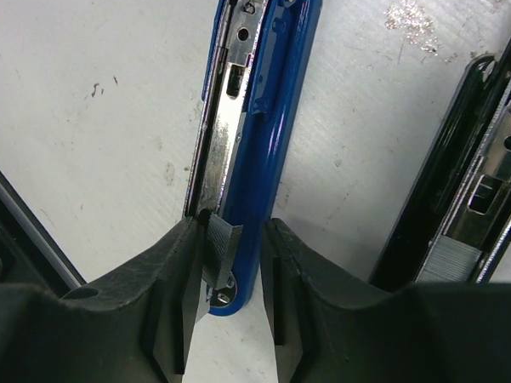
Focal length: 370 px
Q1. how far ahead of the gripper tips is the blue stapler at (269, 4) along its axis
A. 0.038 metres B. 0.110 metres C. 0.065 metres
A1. A. 0.038 metres

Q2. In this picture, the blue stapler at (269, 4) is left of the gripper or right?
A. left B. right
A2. B. right

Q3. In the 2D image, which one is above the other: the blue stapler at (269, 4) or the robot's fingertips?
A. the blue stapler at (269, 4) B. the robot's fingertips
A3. A. the blue stapler at (269, 4)

